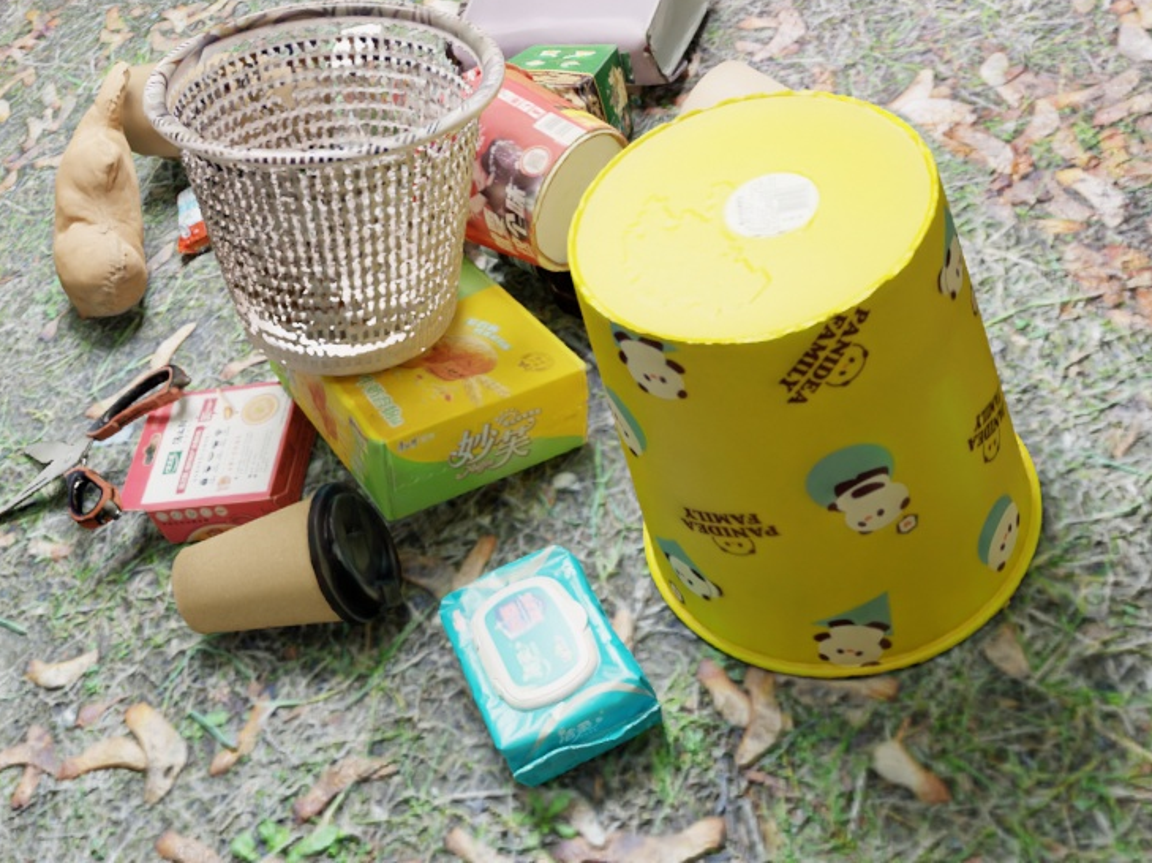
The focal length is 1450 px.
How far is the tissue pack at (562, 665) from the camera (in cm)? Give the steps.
Edge pixels: (500, 566), (595, 757)
True size ≈ 12.5 cm
Size in the image = √((595 − 500)² + (757 − 566)²) = 213 px
Distance = focal length × true size / size in the image = 1450 × 12.5 / 213 = 85.1 cm
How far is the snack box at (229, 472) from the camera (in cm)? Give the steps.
Edge pixels: (130, 461), (309, 461)
True size ≈ 13.3 cm
Size in the image = 309 − 130 = 179 px
Distance = focal length × true size / size in the image = 1450 × 13.3 / 179 = 107.7 cm
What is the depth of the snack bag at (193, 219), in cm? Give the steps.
Edge pixels: (193, 189), (193, 257)
True size ≈ 6.3 cm
Size in the image = 257 − 189 = 68 px
Distance = focal length × true size / size in the image = 1450 × 6.3 / 68 = 134.3 cm
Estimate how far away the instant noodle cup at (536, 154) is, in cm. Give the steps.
Edge pixels: (566, 99), (498, 252)
True size ≈ 12.0 cm
Size in the image = √((566 − 498)² + (252 − 99)²) = 167 px
Distance = focal length × true size / size in the image = 1450 × 12.0 / 167 = 104.2 cm
